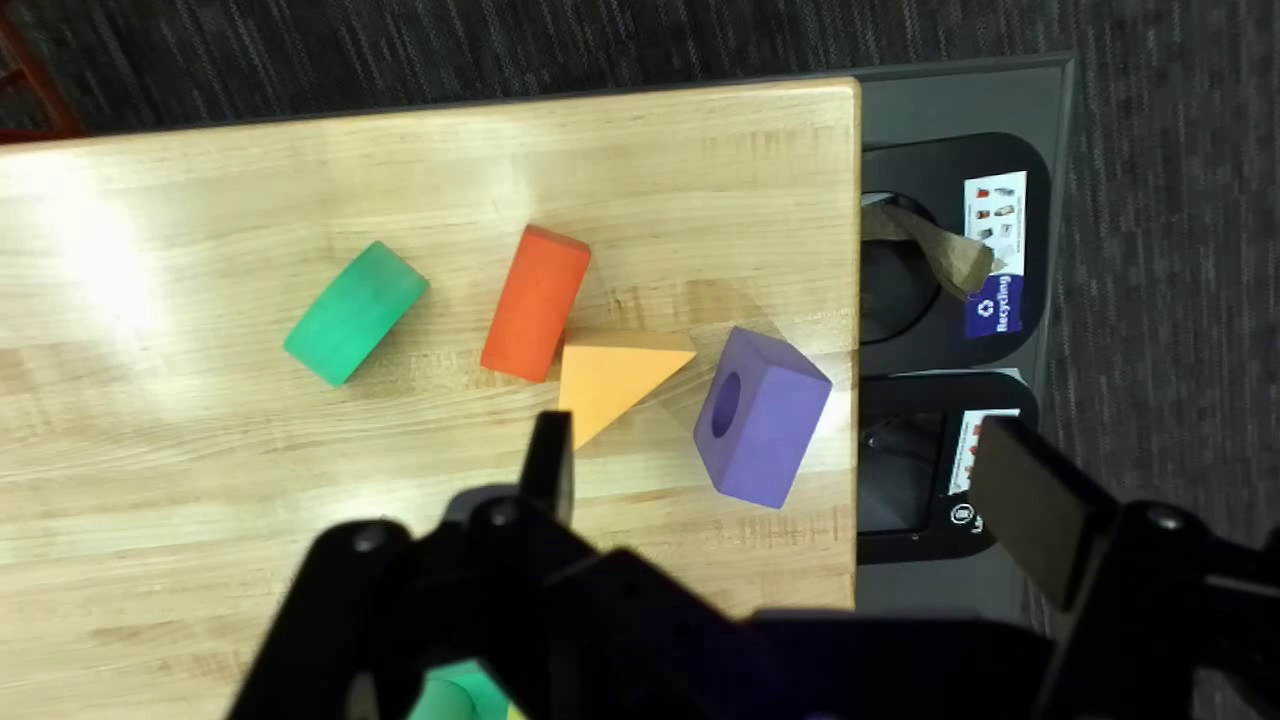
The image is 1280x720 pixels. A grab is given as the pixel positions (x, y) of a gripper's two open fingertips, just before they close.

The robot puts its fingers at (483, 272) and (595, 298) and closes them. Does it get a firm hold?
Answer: Yes

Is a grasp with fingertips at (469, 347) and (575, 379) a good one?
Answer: No

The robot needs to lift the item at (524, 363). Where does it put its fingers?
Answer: [[474, 265], [602, 306]]

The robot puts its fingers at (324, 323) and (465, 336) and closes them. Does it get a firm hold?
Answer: No

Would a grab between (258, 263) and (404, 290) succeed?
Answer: No

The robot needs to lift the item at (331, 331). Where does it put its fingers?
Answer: [[315, 274], [403, 343]]

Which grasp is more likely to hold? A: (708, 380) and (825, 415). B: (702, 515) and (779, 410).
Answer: A

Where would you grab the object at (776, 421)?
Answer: [[690, 409], [826, 426]]

